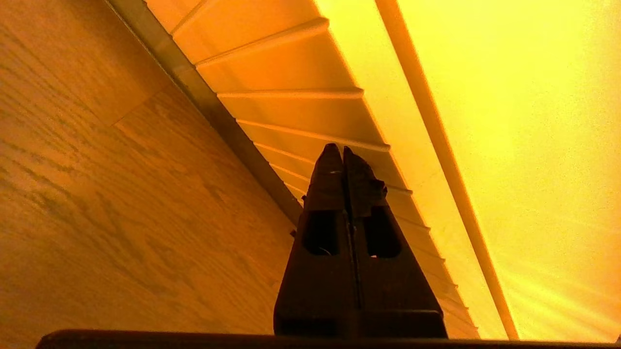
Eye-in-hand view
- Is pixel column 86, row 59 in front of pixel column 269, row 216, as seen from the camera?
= Yes
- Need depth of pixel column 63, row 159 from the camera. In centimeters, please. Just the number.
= 39.7
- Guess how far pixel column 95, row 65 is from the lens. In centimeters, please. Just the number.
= 40.8
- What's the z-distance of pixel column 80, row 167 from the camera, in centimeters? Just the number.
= 41.0
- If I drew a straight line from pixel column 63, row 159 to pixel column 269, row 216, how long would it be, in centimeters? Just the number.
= 31.1
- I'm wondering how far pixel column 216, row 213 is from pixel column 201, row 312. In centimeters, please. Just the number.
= 17.7
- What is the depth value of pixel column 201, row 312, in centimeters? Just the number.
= 53.8
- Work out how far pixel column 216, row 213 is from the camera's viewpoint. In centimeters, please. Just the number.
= 52.0
